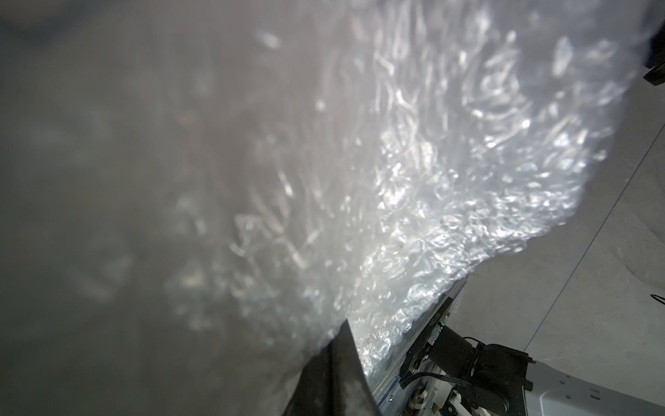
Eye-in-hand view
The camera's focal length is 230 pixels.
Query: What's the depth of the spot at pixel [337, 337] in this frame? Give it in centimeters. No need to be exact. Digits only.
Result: 8
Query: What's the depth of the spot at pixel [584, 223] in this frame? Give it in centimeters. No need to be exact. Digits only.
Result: 50
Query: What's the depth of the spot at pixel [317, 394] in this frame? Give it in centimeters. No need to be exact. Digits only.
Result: 6
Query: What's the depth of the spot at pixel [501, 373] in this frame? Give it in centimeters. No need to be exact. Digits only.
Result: 34
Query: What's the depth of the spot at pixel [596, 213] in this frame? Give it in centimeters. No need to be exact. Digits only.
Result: 49
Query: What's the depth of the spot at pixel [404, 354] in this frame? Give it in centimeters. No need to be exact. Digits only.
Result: 35
